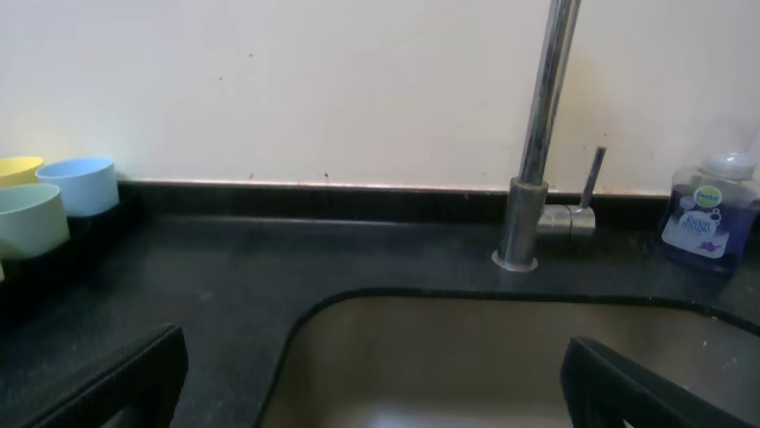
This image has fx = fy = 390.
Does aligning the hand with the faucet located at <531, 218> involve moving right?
yes
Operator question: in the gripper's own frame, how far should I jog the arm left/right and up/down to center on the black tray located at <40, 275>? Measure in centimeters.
31.7 centimeters left, 14.3 centimeters down
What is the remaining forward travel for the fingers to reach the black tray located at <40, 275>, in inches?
roughly 8.3 inches
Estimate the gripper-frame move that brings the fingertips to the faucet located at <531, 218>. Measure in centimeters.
14.9 centimeters right, 11.2 centimeters down, 27.4 centimeters forward
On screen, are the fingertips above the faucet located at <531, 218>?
no
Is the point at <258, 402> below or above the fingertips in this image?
below
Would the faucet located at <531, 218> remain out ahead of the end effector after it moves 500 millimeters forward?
no
